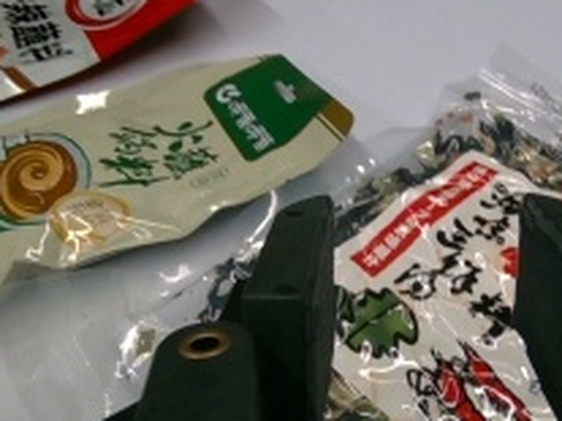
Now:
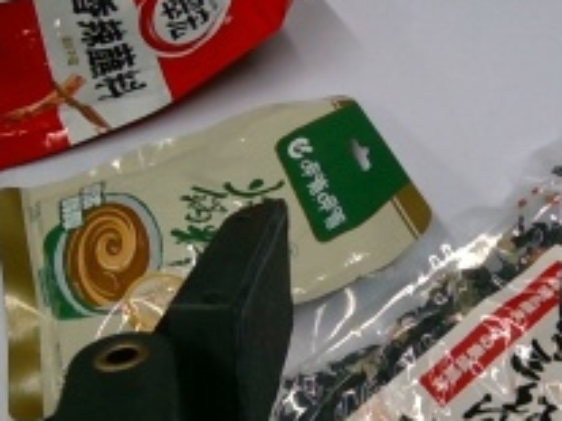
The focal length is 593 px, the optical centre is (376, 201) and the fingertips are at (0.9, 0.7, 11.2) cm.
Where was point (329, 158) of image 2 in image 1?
[256, 99]
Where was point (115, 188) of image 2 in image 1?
[41, 130]
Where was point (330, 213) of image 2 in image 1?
[258, 139]
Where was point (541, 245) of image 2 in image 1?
[458, 151]
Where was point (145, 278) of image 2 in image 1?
[72, 195]
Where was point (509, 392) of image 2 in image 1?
[435, 260]
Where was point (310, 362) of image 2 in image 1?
[244, 252]
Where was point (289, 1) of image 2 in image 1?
out of view
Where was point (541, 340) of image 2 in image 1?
[463, 220]
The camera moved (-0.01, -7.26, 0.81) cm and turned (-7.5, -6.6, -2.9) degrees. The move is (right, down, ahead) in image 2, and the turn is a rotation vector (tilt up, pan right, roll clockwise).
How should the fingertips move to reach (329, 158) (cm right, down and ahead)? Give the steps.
Same point in image 1: (256, 99)
Lens distortion: small
Corrected for the turn = (256, 99) rotated by (7.5, 6.6, 2.9) degrees = (331, 15)
Parallax in y = 15 - 158 = -143 px
Pixels from centre = 15 - 201 = -186 px
Depth = (focal length * move down - pixels from centre * move ahead) / parallax = (593 * (-7.26) - (-186) * 0.81) / (-143) = (-4305.18 - (-150.66)) / (-143) = -4154.52 / (-143) = 29.1 cm
Right of the camera = (x - centre x) * depth / focal length = (329 - 376) * 29.1 / 593 = -2.3 cm
Down from the camera = (y - centre y) * depth / focal length = (158 - 201) * 29.1 / 593 = -2.1 cm
From the fingertips = (right, down, depth) - fingertips = (-2.3, -2.1, 29.1) - (0.9, 0.7, 11.2) = (-3.2, -2.8, 17.9) cm
Between the fingers? no
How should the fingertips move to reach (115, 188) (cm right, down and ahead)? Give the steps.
Same point in image 1: (41, 130)
Lens distortion: small
Corrected for the turn = (41, 130) rotated by (7.5, 6.6, 2.9) degrees = (125, 41)
Parallax in y = 41 - 188 = -147 px
Pixels from centre = 41 - 201 = -160 px
Depth = (focal length * move down - pixels from centre * move ahead) / parallax = (593 * (-7.26) - (-160) * 0.81) / (-147) = (-4305.18 - (-129.6)) / (-147) = -4175.58 / (-147) = 28.4 cm
Right of the camera = (x - centre x) * depth / focal length = (115 - 376) * 28.4 / 593 = -12.5 cm
Down from the camera = (y - centre y) * depth / focal length = (188 - 201) * 28.4 / 593 = -0.6 cm
From the fingertips = (right, down, depth) - fingertips = (-12.5, -0.6, 28.4) - (0.9, 0.7, 11.2) = (-13.4, -1.3, 17.2) cm
Between the fingers? no
